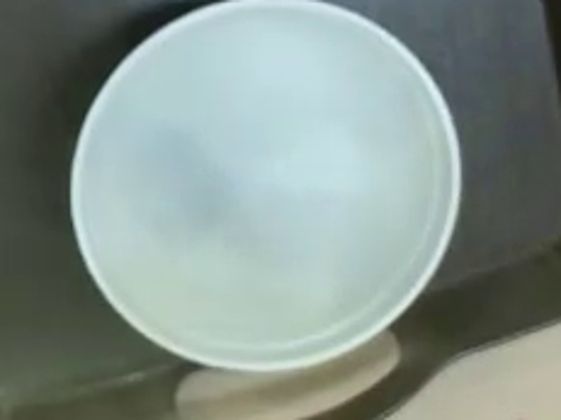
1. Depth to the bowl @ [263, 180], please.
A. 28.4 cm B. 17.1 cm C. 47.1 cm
A.
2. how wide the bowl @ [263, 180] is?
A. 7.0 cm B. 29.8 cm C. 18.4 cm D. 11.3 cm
D.
